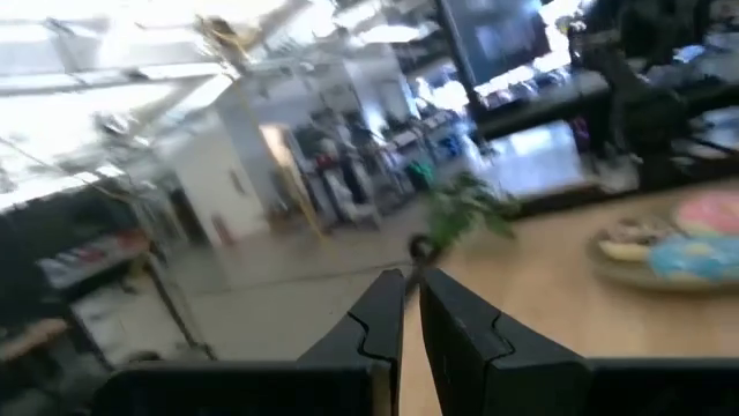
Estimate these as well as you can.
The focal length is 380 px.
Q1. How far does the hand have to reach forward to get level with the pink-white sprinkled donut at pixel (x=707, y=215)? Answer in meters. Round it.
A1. 0.27

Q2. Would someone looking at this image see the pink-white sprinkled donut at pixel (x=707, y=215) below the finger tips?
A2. no

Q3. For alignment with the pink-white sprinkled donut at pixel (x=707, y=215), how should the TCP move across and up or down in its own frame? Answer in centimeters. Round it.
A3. 35 right, then 8 down

